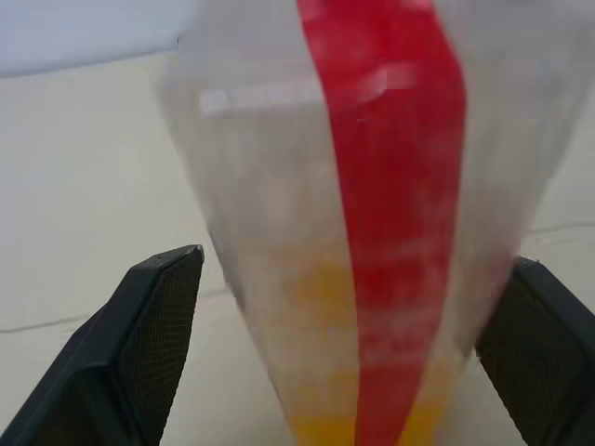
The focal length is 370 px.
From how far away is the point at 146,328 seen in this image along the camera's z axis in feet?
0.214

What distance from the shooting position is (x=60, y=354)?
61 mm

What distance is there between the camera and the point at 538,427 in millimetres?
68

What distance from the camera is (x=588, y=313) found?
66 millimetres

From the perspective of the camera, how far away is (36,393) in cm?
5.6

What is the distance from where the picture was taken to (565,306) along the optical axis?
6.7 centimetres

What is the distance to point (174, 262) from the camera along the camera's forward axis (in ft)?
0.267

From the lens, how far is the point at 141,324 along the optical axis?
6.4 cm

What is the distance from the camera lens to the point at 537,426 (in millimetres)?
68
